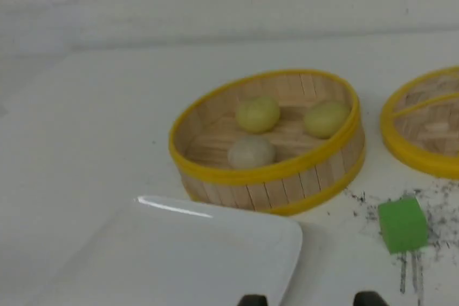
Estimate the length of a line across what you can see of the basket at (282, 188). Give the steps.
Actual size ≈ 20.5 cm
Edge pixels: (173, 160), (362, 129)
Apparent size = √((362 − 173)² + (160 − 129)²) = 192 px
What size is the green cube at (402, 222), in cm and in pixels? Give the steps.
Actual size ≈ 4.6 cm
Edge pixels: (398, 200), (408, 250)
Apparent size = √((408 − 398)² + (250 − 200)²) = 51 px
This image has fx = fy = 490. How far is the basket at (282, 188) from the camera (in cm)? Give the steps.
Distance = focal length × actual size ÷ apparent size = 490 × 20.5 ÷ 192 = 52.3 cm
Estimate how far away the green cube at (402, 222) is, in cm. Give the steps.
Distance = focal length × actual size ÷ apparent size = 490 × 4.6 ÷ 51 = 44.2 cm
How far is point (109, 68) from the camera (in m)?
0.94
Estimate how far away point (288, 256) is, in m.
0.45
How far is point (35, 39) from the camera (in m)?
1.09
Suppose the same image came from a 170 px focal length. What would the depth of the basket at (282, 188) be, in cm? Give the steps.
Distance = focal length × actual size ÷ apparent size = 170 × 20.5 ÷ 192 = 18.2 cm
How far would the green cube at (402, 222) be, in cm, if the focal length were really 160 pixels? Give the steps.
Distance = focal length × actual size ÷ apparent size = 160 × 4.6 ÷ 51 = 14.4 cm
